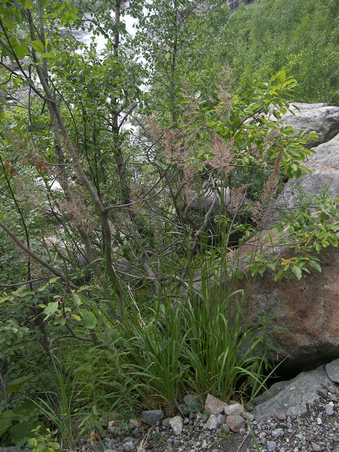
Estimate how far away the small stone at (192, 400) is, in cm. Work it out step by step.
Opposite edges: (183, 401), (201, 401)
Actual size ≈ 11.3 cm
Size in the image = 201 − 183 = 18 px
Focal length ≈ 310 px
Depth = focal length × actual size / size in the image = 310 × 11.3 / 18 = 194.6 cm
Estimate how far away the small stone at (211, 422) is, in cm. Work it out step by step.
Opposite edges: (212, 414), (212, 429)
Actual size ≈ 8.9 cm
Size in the image = 429 − 414 = 15 px
Depth = focal length × actual size / size in the image = 310 × 8.9 / 15 = 183.9 cm
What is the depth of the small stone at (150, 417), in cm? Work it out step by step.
Opposite edges: (141, 418), (163, 415)
Actual size ≈ 13.7 cm
Size in the image = √((163 − 141)² + (418 − 415)²) = 22 px
Depth = focal length × actual size / size in the image = 310 × 13.7 / 22 = 193.0 cm
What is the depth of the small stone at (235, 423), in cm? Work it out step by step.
Opposite edges: (226, 422), (245, 422)
Actual size ≈ 10.8 cm
Size in the image = 245 − 226 = 19 px
Depth = focal length × actual size / size in the image = 310 × 10.8 / 19 = 176.2 cm
